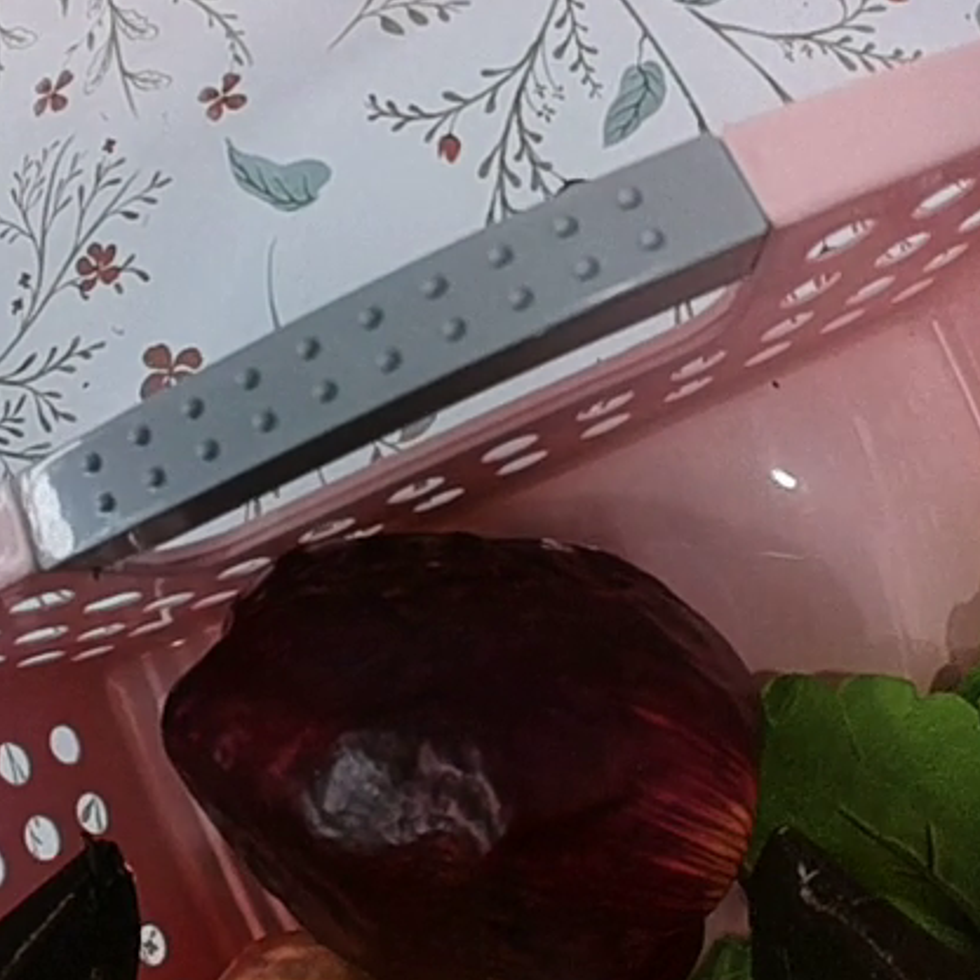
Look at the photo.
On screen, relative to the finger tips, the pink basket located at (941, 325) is higher.
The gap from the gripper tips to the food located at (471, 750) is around 2.4 cm.
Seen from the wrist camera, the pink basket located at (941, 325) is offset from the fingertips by 9.8 cm to the right.
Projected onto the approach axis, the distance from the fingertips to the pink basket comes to 7.0 cm.
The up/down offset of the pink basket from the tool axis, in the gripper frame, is 5.7 cm up.
